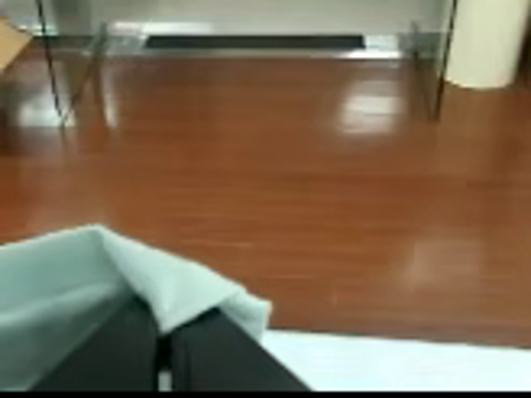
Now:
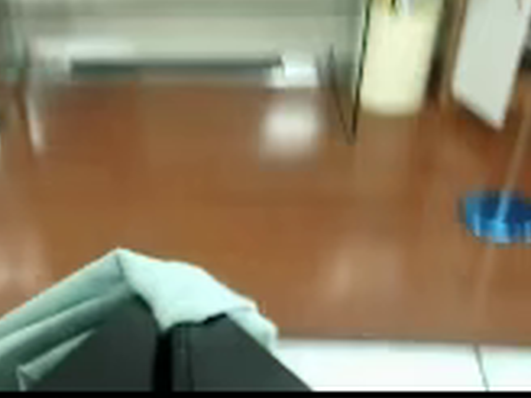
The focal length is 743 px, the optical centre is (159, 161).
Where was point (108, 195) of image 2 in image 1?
[179, 172]
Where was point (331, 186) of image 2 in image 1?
[411, 167]
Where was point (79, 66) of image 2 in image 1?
[155, 39]
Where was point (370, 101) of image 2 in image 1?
[457, 75]
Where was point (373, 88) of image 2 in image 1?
[461, 62]
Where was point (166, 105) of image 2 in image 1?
[241, 79]
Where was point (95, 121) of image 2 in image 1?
[169, 96]
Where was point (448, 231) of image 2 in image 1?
out of view
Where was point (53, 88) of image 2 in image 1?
[129, 62]
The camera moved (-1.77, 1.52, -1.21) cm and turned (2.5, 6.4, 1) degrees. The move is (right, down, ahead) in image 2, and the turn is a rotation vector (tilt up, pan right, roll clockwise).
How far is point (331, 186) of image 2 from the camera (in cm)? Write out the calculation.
Same point in image 1: (411, 167)
Lens distortion: small
Without the rotation = (411, 167) rotated by (-2.5, -6.4, -1) degrees = (322, 195)
Shift in x = 322 - 331 = -9 px, too small to triangulate
Depth by eye: about 125.0 cm
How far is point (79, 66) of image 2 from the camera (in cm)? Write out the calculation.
Same point in image 1: (155, 39)
Lens distortion: small
Without the rotation = (155, 39) rotated by (-2.5, -6.4, -1) degrees = (70, 72)
Shift in x = 70 - 79 = -9 px, too small to triangulate
Depth by eye: about 161.9 cm
